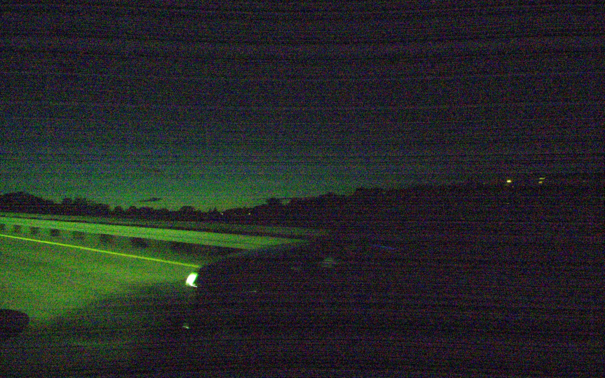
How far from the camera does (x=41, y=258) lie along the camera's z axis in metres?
7.84

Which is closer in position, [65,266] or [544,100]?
[544,100]

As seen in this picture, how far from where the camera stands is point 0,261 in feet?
24.5

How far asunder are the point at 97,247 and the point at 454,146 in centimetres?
1018

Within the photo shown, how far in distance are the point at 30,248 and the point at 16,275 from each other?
416 centimetres

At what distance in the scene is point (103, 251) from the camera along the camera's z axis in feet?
29.1

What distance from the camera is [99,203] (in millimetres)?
70624

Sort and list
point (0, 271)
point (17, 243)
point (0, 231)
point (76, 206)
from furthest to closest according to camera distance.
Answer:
point (76, 206), point (0, 231), point (17, 243), point (0, 271)

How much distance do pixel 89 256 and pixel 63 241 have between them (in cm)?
393

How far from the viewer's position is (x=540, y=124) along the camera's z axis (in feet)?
6.14

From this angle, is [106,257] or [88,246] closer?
[106,257]

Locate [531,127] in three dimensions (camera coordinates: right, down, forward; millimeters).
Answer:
(1409, -399, 1904)

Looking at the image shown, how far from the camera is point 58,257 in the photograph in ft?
25.9

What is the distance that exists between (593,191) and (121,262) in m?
94.1

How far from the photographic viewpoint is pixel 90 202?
2721 inches

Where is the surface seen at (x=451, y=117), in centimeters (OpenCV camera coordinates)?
(246, -122, 512)

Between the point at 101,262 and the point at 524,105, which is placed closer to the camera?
the point at 524,105

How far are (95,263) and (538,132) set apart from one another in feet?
27.8

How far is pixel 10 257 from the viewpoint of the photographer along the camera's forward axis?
798 cm

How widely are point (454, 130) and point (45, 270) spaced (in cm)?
845

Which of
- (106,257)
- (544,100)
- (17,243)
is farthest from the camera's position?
(17,243)

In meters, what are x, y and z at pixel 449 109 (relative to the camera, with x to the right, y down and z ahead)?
(2.46, -1.38, 5.19)

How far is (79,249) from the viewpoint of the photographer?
9.21 metres
